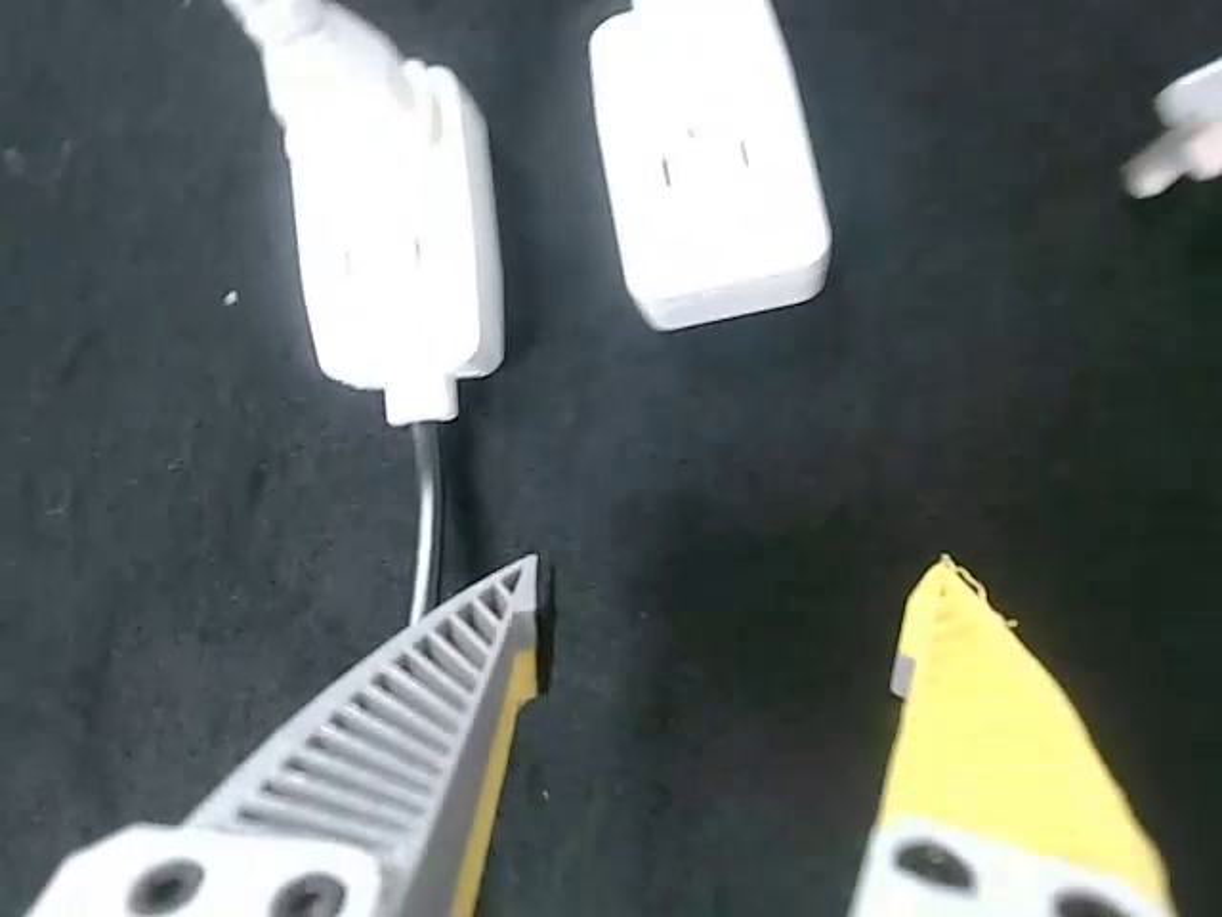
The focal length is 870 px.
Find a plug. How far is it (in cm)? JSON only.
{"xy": [722, 234], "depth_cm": 12.8}
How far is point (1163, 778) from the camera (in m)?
0.134
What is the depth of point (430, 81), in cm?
13.6
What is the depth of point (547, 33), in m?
0.156
